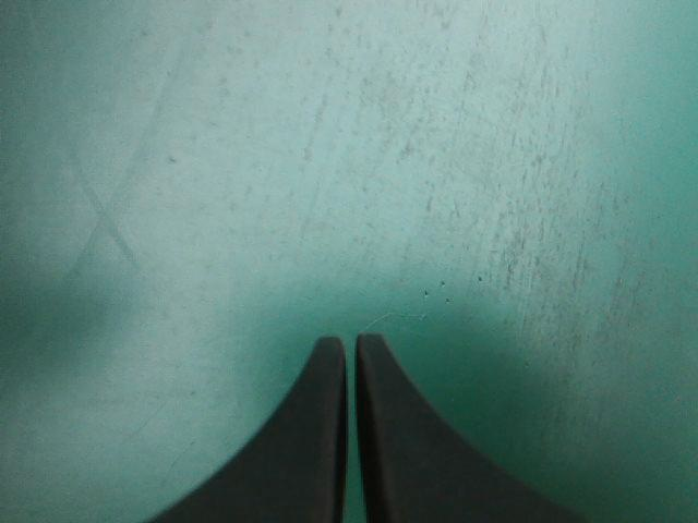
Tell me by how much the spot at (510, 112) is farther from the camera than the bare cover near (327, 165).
8cm
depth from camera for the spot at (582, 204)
39cm
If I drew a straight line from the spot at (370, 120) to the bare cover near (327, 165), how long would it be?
4cm
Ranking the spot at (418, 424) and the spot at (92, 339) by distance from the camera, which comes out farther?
the spot at (92, 339)
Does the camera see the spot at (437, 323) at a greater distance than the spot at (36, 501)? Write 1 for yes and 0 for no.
1
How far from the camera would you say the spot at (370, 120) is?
28cm
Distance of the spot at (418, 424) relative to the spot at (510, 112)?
30cm
